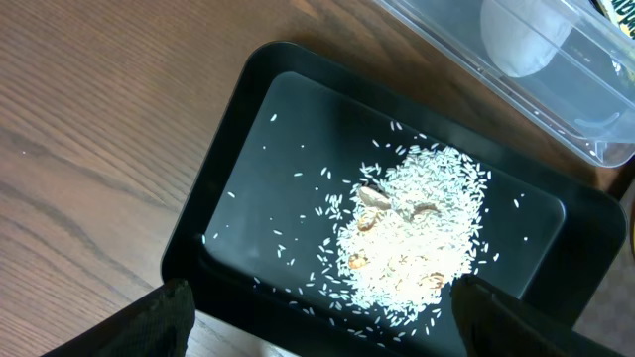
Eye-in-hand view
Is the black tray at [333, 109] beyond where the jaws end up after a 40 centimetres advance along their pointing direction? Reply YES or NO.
NO
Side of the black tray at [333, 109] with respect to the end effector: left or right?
right
